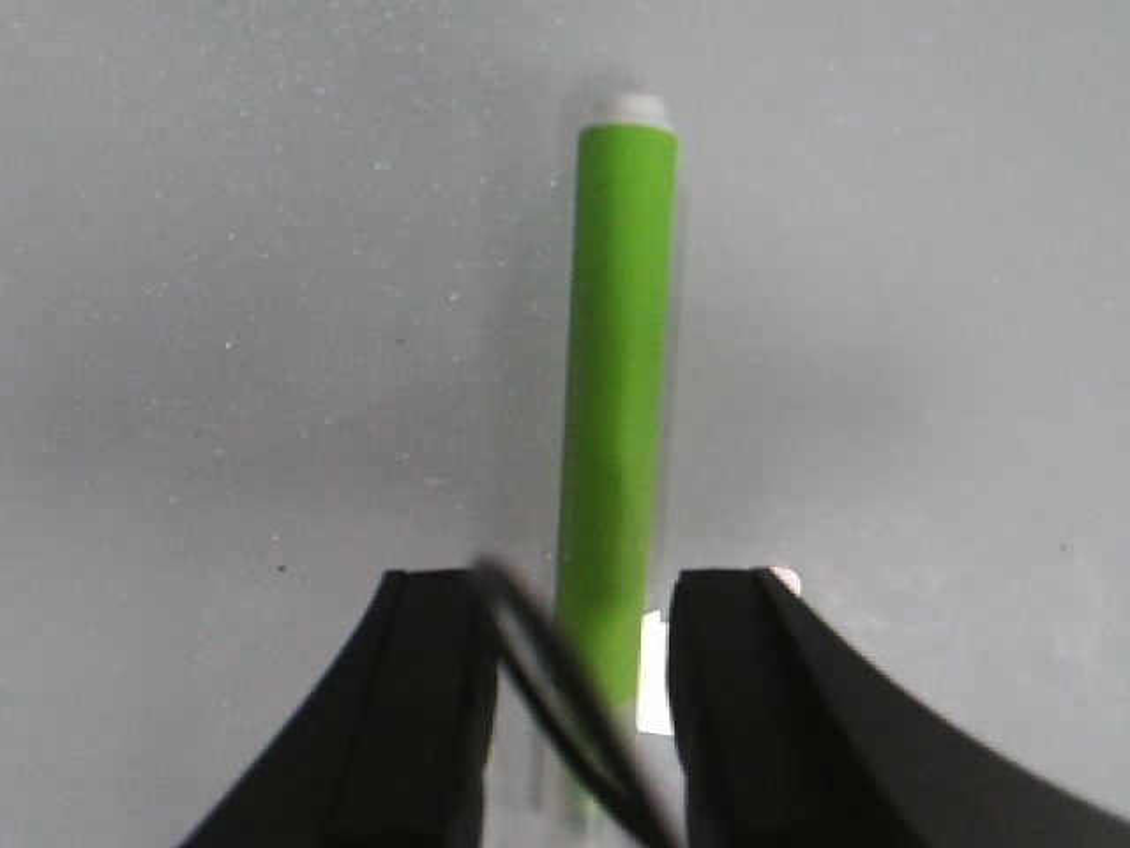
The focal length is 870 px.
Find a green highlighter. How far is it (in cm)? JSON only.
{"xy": [629, 149], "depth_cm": 13.0}
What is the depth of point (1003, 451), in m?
0.150
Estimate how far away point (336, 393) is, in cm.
15.0
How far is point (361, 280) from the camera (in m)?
0.148
